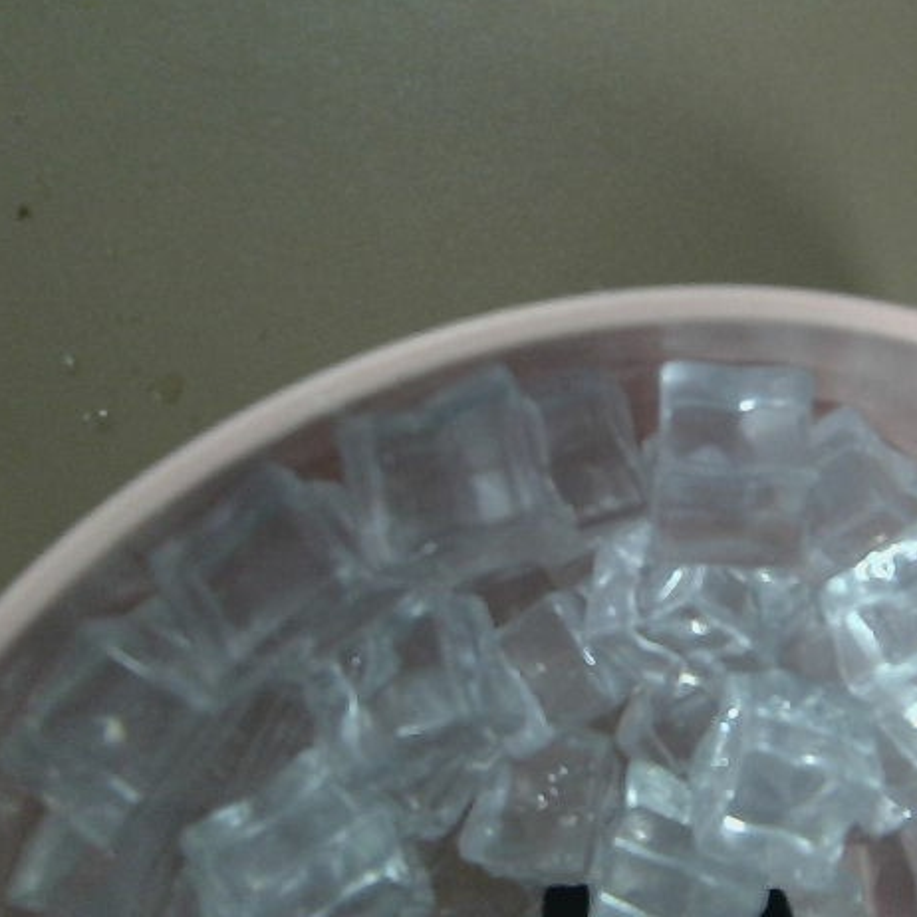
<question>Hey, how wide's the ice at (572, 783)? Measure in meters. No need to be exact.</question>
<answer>About 0.02 meters across.</answer>
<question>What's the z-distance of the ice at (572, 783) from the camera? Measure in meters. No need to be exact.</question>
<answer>The camera is 0.15 meters from the ice at (572, 783).</answer>
